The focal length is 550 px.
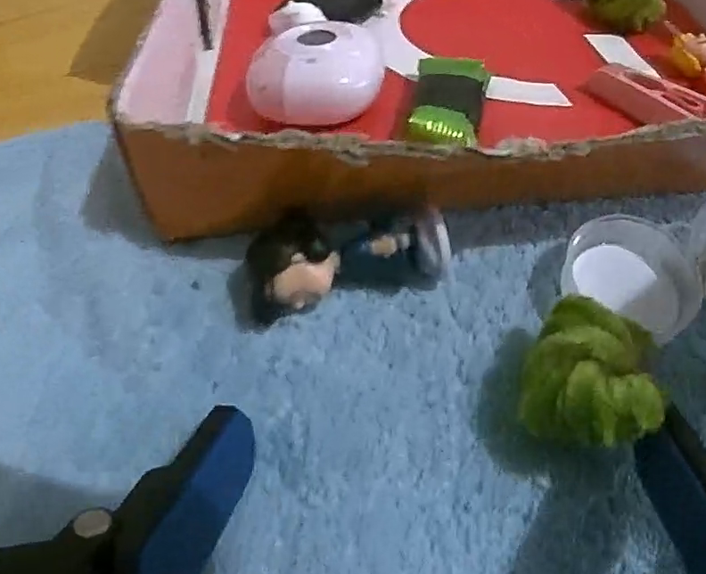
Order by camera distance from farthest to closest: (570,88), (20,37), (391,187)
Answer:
(20,37) > (570,88) > (391,187)

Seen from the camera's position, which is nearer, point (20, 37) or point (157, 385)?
point (157, 385)

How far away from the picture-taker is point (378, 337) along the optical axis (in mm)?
138

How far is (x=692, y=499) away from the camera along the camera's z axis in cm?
7.5

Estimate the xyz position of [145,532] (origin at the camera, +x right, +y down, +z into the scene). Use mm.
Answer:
(-33, 37, 73)

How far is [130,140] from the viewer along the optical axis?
0.123 metres

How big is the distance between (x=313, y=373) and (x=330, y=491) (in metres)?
0.030

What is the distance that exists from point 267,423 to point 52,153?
0.139 m

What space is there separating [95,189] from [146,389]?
0.260ft

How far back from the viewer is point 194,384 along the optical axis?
0.434 ft

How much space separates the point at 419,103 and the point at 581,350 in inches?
3.77

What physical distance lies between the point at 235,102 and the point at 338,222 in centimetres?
8.1

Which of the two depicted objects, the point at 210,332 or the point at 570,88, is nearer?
the point at 210,332

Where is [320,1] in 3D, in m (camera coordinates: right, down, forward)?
(-0.017, -0.119, 0.207)

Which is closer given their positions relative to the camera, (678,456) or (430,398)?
(678,456)

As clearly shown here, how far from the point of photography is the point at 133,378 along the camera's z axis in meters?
0.133

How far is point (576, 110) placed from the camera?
183 millimetres

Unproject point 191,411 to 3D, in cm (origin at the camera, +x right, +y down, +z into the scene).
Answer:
(-4.0, 3.0, 12.8)

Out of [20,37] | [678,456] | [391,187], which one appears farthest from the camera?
[20,37]

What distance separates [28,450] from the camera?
122 millimetres

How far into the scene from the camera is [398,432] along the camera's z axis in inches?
4.87

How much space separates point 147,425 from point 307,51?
121 mm

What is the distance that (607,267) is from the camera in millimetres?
145
